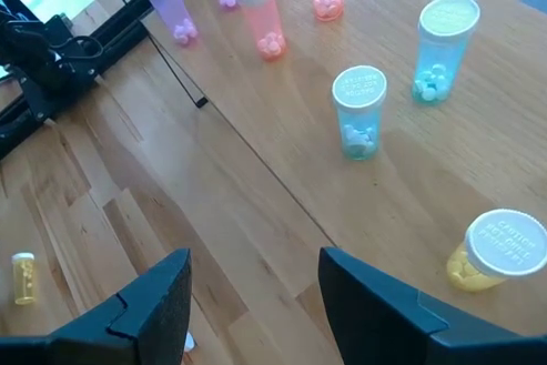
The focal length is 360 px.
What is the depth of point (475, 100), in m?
0.223
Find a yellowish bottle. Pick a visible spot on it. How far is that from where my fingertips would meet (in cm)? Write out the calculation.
Where the fingertips would meet: pixel (261, 261), depth ~ 10.9 cm
Yellowish bottle: pixel (504, 253), depth ~ 13.5 cm
Forward = object depth - fingertip depth = 13.5 - 10.9 = 2.6 cm
Right of the fingertips ~ 9.5 cm
Down from the fingertips ~ 0.2 cm
Total distance = sqrt(forward**2 + right**2 + down**2) = sqrt(2.6**2 + 9.5**2 + 0.2**2) = 9.9 cm
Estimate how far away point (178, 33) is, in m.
0.319
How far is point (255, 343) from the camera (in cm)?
35.4
